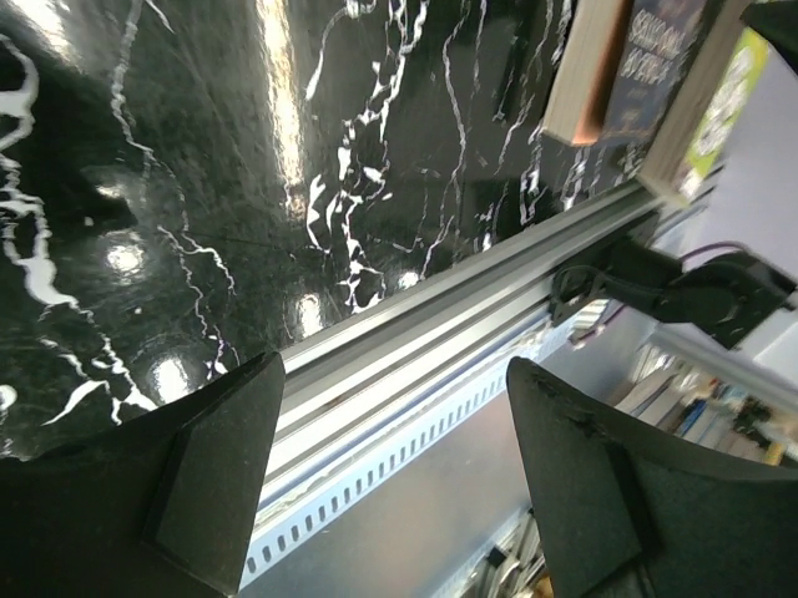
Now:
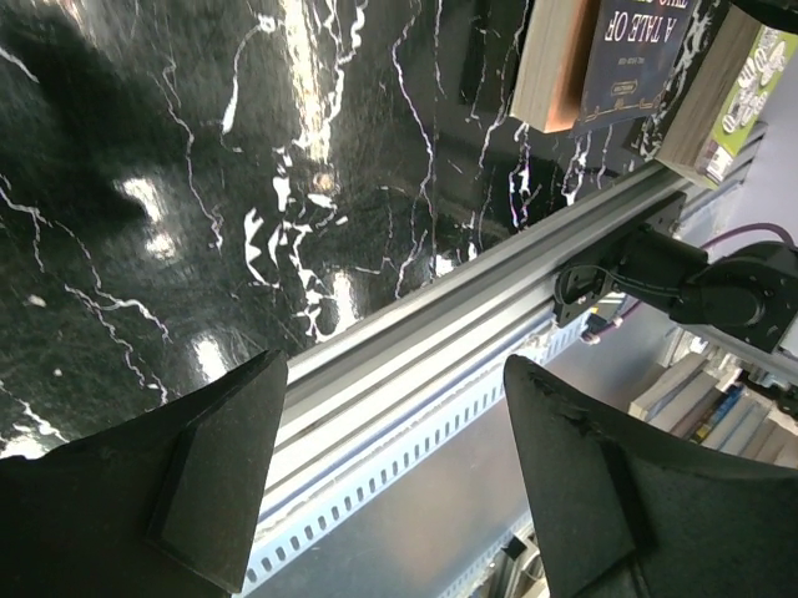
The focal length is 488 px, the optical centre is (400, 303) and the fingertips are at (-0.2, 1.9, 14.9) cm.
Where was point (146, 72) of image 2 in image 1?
[254, 36]
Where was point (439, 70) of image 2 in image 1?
[478, 68]
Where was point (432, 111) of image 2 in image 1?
[468, 105]
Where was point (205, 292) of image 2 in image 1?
[269, 248]
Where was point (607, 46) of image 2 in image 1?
[623, 79]
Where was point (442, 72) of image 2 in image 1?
[480, 71]
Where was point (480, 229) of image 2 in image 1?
[495, 222]
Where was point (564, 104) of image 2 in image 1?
[588, 121]
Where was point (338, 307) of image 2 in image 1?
[374, 280]
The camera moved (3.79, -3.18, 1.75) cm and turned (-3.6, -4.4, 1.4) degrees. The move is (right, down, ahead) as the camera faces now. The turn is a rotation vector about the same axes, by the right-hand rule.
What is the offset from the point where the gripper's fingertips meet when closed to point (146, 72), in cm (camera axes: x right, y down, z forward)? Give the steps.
Match in image 1: (254, 36)
Lens distortion: small
With the camera's turn undone = (254, 36) rotated by (3.6, 4.4, -1.4) degrees = (283, 4)
Shift in x = 283 - 146 = 137 px
Pixels from centre = 283 - 400 = -117 px
Depth = (focal length · move right - pixels from centre · move ahead) / shift = (488 · 3.79 - (-117) · 1.75) / 137 = (1849.52 - (-204.75)) / 137 = 2054.27 / 137 = 15.0 cm
Right of the camera = (x - centre x) · depth / focal length = (146 - 400) · 15.0 / 488 = -7.8 cm
Down from the camera = (y - centre y) · depth / focal length = (72 - 303) · 15.0 / 488 = -7.1 cm
Offset = (right, down, depth) - fingertips = (-7.8, -7.1, 15.0) - (-0.2, 1.9, 14.9) = (-7.6, -9.0, 0.1) cm
If I closed now, would that point be between the fingertips? no
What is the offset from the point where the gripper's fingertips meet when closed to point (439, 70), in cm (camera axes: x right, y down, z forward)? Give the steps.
Match in image 1: (478, 68)
Lens distortion: small
With the camera's turn undone = (478, 68) rotated by (3.6, 4.4, -1.4) degrees = (514, 23)
Shift in x = 514 - 439 = 75 px
Pixels from centre = 514 - 400 = 114 px
Depth = (focal length · move right - pixels from centre · move ahead) / shift = (488 · 3.79 - 114 · 1.75) / 75 = (1849.52 - 199.5) / 75 = 1650.02 / 75 = 22.0 cm
Right of the camera = (x - centre x) · depth / focal length = (439 - 400) · 22.0 / 488 = 1.8 cm
Down from the camera = (y - centre y) · depth / focal length = (70 - 303) · 22.0 / 488 = -10.5 cm
Offset = (right, down, depth) - fingertips = (1.8, -10.5, 22.0) - (-0.2, 1.9, 14.9) = (2.0, -12.4, 7.1) cm
If I closed now, would that point be between the fingertips? no
